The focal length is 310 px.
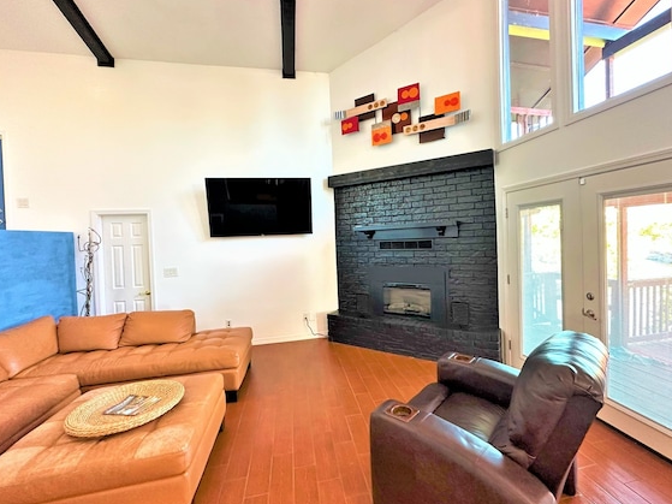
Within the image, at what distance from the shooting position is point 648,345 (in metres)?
1.93

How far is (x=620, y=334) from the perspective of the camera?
6.86 ft

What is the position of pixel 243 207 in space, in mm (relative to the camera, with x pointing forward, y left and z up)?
(4490, 1292, 637)

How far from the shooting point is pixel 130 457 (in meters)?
1.56

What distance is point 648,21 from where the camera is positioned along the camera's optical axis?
185cm

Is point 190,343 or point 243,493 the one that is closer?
point 243,493

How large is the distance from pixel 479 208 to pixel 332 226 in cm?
217

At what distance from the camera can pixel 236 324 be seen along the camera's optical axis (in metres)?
4.64

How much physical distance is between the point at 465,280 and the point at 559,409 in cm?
255

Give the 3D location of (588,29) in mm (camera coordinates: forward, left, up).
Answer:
(2268, -1983, 1744)

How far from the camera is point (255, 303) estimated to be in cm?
467

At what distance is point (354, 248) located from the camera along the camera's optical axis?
4558mm

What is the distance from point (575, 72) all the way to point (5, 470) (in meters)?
4.20

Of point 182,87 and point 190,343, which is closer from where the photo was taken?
point 190,343

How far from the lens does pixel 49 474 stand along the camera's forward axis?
151 cm

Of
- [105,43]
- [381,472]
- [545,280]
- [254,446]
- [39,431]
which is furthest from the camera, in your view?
[105,43]

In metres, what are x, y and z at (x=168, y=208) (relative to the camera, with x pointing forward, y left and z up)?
(4.50, 2.32, 0.61)

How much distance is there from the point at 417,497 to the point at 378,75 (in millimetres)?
4461

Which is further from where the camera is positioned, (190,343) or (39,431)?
(190,343)

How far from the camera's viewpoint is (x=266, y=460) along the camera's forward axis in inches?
83.5

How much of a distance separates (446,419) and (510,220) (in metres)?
2.20

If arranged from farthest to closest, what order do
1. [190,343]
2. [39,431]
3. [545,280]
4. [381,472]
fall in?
[190,343], [545,280], [39,431], [381,472]

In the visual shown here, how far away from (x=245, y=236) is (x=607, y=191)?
4.10m
